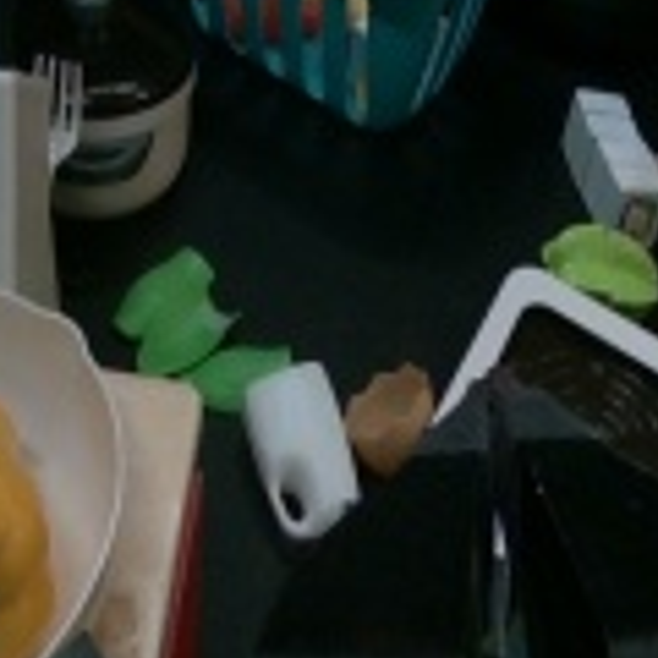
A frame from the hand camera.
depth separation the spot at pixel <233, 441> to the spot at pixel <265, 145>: 2.6 inches
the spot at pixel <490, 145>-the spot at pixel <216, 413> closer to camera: the spot at pixel <216, 413>
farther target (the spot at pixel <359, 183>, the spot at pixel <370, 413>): the spot at pixel <359, 183>
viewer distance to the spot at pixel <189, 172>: 11.4 inches
